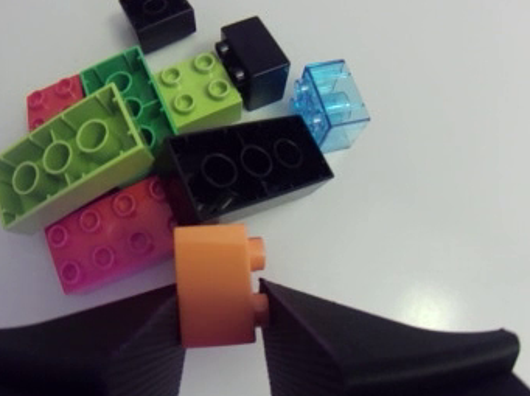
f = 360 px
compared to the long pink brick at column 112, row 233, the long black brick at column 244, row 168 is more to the right in this shot.
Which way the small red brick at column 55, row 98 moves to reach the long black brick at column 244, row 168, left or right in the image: right.
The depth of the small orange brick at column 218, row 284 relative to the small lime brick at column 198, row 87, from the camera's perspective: closer.
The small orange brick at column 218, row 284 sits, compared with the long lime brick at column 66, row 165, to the right in the photo.
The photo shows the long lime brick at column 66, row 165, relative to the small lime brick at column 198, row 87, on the left.
